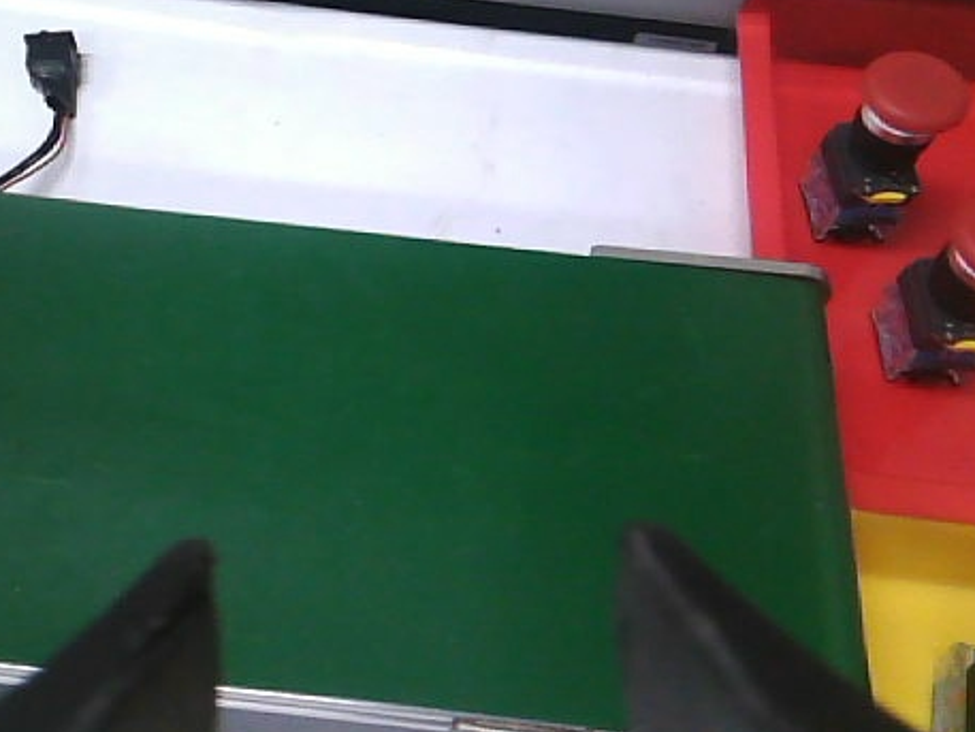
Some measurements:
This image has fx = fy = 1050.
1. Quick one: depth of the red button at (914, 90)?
37.4 cm
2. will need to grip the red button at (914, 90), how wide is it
3.6 cm
